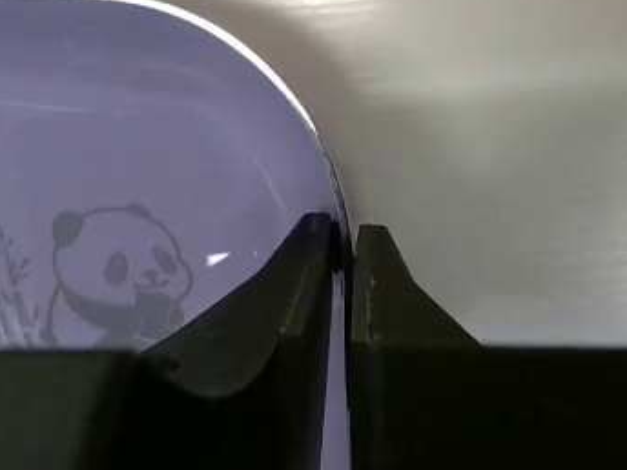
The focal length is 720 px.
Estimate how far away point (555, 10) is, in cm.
15.0
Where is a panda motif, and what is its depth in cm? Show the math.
Pixel: (121, 268)
Endpoints: (56, 272), (192, 280)
Span in the image = sqrt((192 - 56)^2 + (280 - 272)^2) = 136 px
True span ≈ 3.2 cm
Distance from the camera = focal length * true span / span in the image = 720 * 3.2 / 136 = 16.9 cm
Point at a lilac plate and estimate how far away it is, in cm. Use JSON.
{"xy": [31, 168], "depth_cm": 16.1}
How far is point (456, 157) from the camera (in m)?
0.159
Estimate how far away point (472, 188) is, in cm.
16.0
